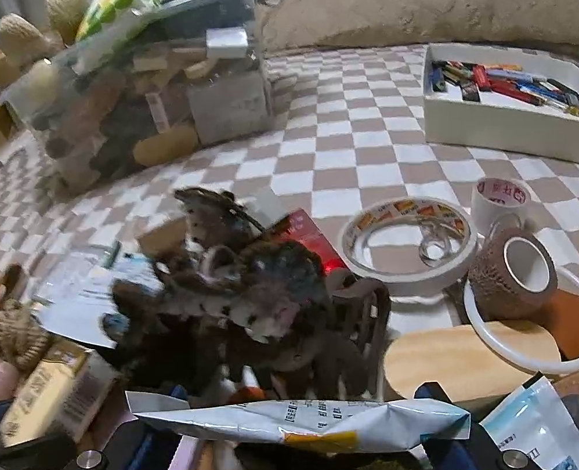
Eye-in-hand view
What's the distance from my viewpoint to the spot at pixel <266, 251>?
About 11.6 centimetres.

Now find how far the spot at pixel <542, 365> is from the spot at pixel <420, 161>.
It's about 23.6 centimetres.

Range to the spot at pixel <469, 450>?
6.5 centimetres or so.

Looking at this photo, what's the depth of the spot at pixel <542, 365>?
Around 11.6 centimetres.

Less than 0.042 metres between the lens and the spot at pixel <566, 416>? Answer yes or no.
no

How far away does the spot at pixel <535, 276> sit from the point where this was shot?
It's roughly 14.1 centimetres from the lens.

